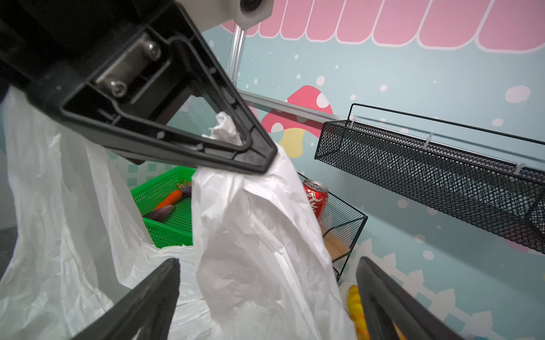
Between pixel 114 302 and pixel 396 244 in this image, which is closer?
pixel 114 302

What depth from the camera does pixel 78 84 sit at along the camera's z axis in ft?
0.220

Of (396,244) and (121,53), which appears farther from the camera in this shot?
(396,244)

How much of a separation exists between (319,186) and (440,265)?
1.119ft

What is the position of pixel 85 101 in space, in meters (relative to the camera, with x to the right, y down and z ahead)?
(-0.067, -0.021, 0.069)

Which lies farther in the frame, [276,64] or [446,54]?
[276,64]

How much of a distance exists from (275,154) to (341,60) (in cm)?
58.8

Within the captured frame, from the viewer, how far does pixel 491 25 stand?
1.260 feet

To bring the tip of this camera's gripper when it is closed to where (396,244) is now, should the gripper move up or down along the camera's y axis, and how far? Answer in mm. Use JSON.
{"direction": "down", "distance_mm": 148}

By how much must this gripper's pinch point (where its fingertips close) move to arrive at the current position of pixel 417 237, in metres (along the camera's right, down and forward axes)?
(0.366, 0.122, 0.371)

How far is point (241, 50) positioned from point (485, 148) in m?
0.798

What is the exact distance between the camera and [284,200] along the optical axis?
86 millimetres

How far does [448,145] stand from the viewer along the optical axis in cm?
39.4

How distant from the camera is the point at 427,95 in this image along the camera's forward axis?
0.448 metres

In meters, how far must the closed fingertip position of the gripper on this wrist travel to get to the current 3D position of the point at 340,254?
0.379

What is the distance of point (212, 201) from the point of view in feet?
0.285

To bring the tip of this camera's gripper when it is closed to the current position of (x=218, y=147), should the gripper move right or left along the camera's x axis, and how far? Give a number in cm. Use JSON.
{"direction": "left", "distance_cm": 2.1}

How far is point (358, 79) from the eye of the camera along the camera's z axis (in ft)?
1.760

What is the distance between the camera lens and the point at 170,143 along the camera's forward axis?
0.262ft

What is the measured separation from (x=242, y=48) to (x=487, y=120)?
781mm

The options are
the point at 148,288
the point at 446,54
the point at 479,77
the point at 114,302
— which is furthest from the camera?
the point at 446,54

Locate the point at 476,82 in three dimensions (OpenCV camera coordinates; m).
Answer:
(0.437, -0.157, 0.398)

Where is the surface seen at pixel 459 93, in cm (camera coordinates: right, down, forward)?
(41.7, -14.0, 41.4)

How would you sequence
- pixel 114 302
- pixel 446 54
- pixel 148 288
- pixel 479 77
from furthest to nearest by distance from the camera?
pixel 446 54
pixel 479 77
pixel 114 302
pixel 148 288

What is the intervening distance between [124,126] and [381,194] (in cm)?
57.4

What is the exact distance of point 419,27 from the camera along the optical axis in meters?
0.453

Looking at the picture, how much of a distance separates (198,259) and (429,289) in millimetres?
603
